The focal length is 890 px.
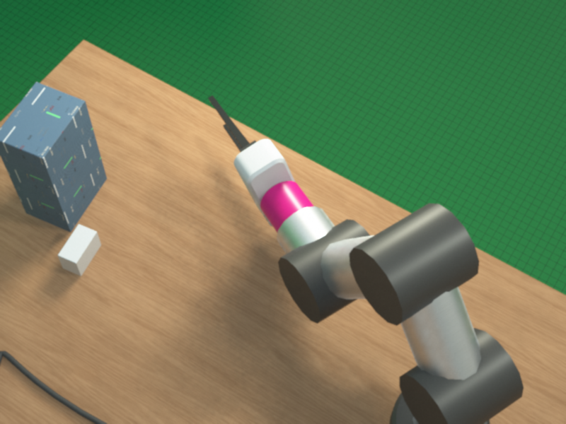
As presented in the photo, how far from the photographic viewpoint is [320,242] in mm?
956

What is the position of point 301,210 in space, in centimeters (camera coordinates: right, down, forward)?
(2.0, -0.1, 99.1)

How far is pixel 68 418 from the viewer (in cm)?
100.4

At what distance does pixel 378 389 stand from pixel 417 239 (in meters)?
0.290

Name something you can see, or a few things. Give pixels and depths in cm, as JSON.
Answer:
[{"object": "block", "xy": [79, 249], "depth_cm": 107.7}]

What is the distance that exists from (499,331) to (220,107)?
1.421 ft

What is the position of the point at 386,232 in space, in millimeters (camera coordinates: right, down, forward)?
(95, 19, 820)

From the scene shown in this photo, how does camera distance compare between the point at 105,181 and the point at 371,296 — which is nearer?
the point at 371,296

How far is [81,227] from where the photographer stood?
109.3 cm

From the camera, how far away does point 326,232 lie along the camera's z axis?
974 millimetres

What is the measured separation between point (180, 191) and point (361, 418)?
376 mm

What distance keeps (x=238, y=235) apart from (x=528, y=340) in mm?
376

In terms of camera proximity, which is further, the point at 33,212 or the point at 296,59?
the point at 296,59

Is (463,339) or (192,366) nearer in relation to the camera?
(463,339)

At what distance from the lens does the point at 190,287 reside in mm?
1091

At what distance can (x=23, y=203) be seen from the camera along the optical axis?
111.7 centimetres

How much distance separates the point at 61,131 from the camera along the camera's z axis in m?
1.007

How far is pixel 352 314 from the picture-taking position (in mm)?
1076
